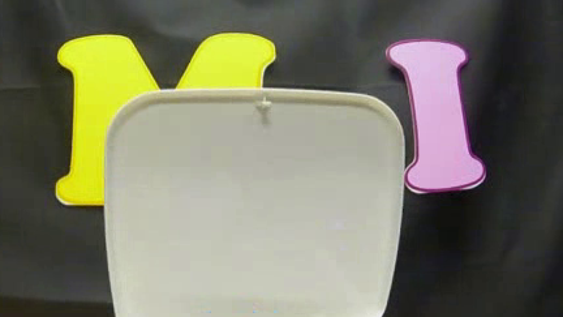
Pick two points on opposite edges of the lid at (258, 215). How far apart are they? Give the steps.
Actual size ≈ 19.4 cm
Edge pixels: (105, 213), (401, 218)
Size in pixels = √((401 − 105)² + (218 − 213)²) = 296 px
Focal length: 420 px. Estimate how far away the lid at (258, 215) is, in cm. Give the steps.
Depth = focal length × actual size / size in pixels = 420 × 19.4 / 296 = 27.5 cm
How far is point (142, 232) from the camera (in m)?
0.256
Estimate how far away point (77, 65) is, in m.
0.639
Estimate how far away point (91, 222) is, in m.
0.610
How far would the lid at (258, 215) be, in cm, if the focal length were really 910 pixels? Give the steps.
Depth = focal length × actual size / size in pixels = 910 × 19.4 / 296 = 59.6 cm
